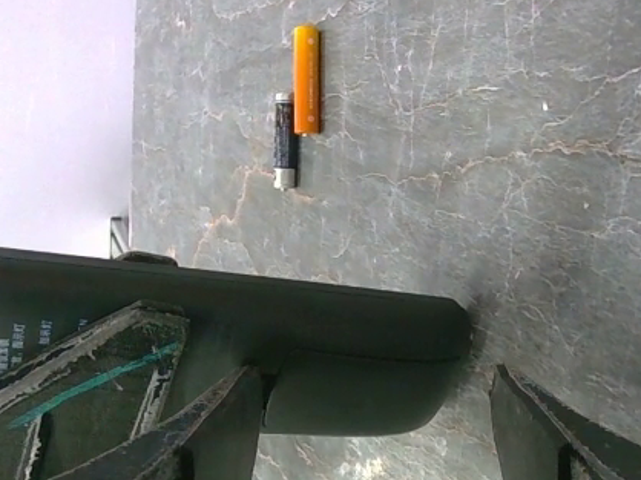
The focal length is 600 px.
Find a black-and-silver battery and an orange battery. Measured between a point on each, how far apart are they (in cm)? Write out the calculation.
Black-and-silver battery: pixel (285, 140), depth ≈ 26.8 cm
Orange battery: pixel (305, 36), depth ≈ 24.3 cm
Difference in the image plane ≈ 3.8 cm
Depth difference = 26.8 - 24.3 = 2.5 cm
Total distance = sqrt(difference in the image plane^2 + depth difference^2) = sqrt(3.8^2 + 2.5^2) = 4.5 cm
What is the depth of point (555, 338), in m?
0.159
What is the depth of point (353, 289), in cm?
16.7
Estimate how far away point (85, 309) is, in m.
0.127
